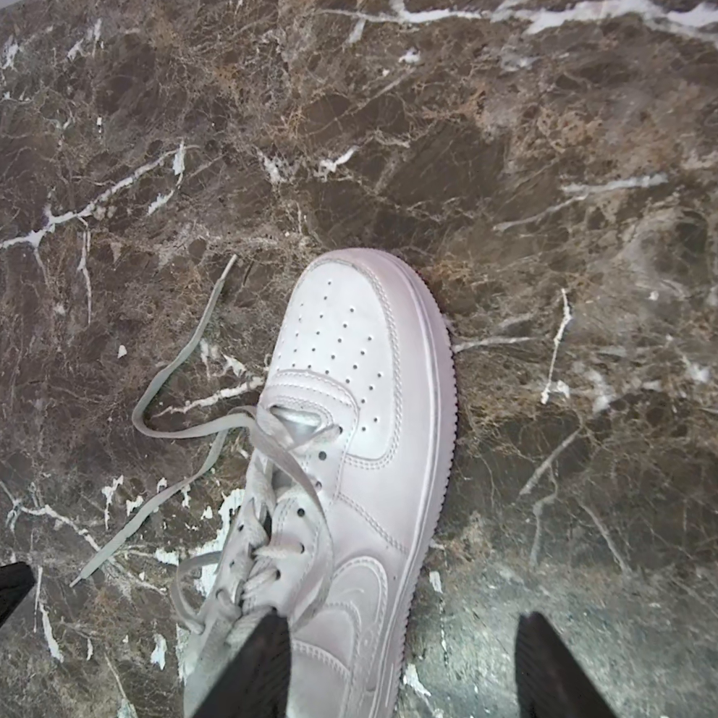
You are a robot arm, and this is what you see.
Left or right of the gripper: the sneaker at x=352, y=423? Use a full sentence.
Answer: With respect to the fingers, the sneaker at x=352, y=423 is located on the left.
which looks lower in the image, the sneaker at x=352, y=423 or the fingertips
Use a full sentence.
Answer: The fingertips are lower in the image.
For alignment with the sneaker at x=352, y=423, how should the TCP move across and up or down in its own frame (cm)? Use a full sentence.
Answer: The sideways and vertical offset from the gripper's axis to the sneaker at x=352, y=423 is 2.0 cm left and 3.9 cm down.
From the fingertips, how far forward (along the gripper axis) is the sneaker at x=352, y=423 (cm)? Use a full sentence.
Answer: In the gripper's forward direction, the gap from the tips to the sneaker at x=352, y=423 measures 13.0 cm.
